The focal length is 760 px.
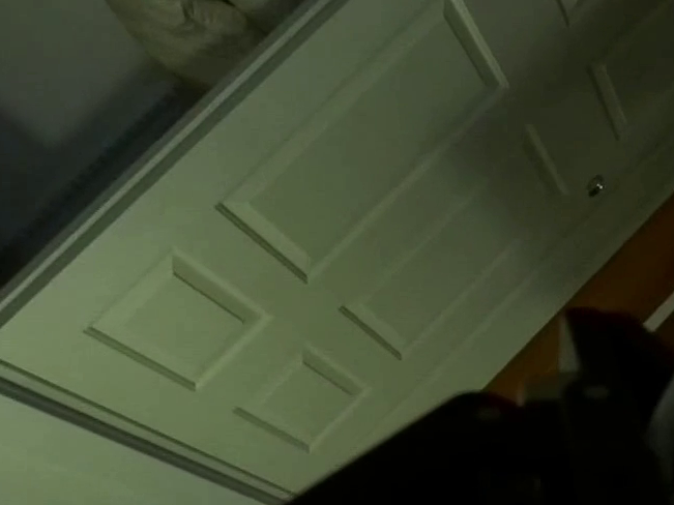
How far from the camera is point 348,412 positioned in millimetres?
1843

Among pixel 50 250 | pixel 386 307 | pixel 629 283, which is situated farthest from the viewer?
pixel 386 307

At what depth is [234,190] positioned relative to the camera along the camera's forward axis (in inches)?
55.16

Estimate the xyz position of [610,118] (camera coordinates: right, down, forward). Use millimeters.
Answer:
(633, -314, 1696)

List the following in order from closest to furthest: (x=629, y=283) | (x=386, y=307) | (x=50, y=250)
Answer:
(x=629, y=283) → (x=50, y=250) → (x=386, y=307)

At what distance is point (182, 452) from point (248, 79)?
2.695 feet

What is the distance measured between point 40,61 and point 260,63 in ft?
2.34

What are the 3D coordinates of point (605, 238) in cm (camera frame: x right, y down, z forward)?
(70.1, -3.8, 191.3)

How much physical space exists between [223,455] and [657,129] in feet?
4.21

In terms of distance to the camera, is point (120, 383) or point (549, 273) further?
point (549, 273)

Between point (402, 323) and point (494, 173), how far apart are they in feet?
1.34

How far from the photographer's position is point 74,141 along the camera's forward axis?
1915 millimetres

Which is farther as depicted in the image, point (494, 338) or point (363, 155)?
point (494, 338)

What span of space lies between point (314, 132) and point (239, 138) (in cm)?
13.7

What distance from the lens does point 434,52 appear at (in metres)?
1.42

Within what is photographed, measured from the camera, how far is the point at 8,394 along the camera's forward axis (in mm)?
1398

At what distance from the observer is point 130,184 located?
1326 millimetres

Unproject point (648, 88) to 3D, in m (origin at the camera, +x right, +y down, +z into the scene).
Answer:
(0.727, -0.387, 1.698)

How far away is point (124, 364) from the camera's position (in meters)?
1.50

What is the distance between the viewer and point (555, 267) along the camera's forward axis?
6.206 ft

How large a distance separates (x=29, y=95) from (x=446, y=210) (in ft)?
3.14

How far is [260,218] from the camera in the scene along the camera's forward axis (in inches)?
57.35
